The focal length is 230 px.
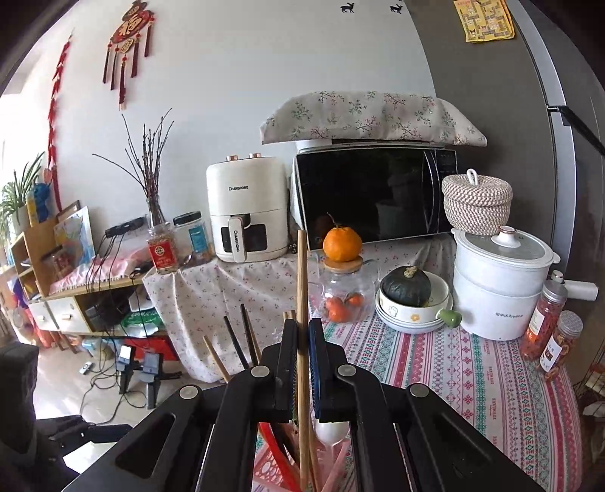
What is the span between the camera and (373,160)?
0.50 meters

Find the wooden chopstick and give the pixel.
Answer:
[301, 287]

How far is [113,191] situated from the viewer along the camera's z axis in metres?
0.75

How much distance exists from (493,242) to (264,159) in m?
0.57

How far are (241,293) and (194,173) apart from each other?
0.50 m

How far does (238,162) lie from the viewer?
0.55 meters

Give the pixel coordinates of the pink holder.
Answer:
[267, 469]

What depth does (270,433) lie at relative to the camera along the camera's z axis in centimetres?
17.6

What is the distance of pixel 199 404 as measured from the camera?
6.2 centimetres

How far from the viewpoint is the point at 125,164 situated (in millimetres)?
717

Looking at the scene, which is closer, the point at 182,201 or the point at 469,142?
the point at 469,142

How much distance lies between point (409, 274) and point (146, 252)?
0.88 meters

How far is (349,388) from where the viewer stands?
7.2cm

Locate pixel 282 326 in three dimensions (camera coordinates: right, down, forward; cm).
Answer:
(-6.7, 18.8, 70.7)

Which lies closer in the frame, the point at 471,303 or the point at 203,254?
the point at 471,303

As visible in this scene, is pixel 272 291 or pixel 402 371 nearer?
pixel 402 371

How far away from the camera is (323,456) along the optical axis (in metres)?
0.18

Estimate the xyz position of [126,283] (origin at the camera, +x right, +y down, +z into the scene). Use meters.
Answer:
(-0.621, 0.059, 0.641)

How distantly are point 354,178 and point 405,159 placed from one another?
0.492ft
